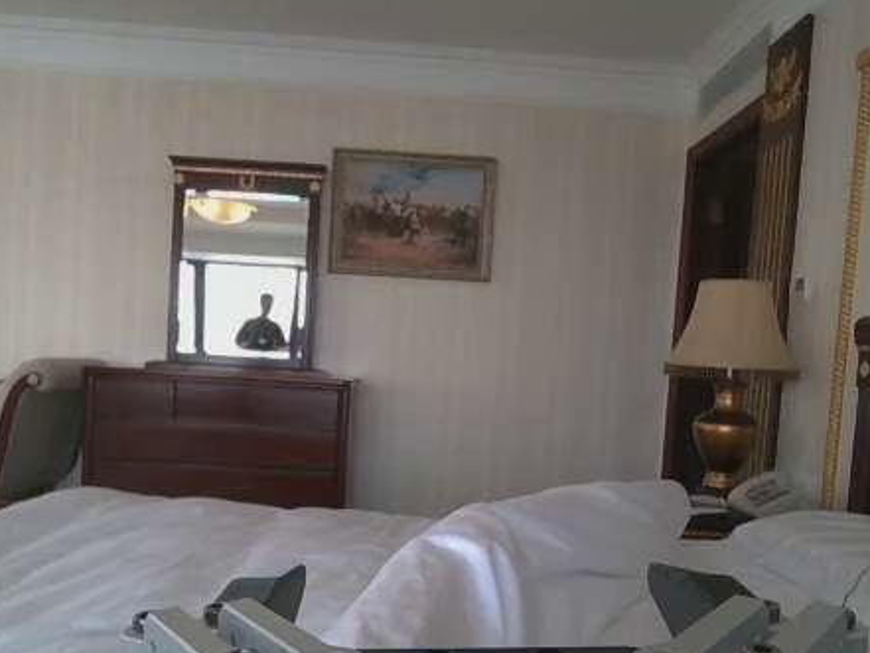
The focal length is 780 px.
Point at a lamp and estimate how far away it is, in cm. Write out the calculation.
Position in the image: (732, 338)
Edge pixels: (704, 280), (753, 445)
Span in the image = √((753 − 704)² + (445 − 280)²) = 172 px
Physical span ≈ 57.2 cm
Depth = focal length × physical span / span in the image = 780 × 57.2 / 172 = 259.4 cm
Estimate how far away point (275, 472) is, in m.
3.393
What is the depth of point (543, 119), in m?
3.818
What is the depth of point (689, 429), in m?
3.769
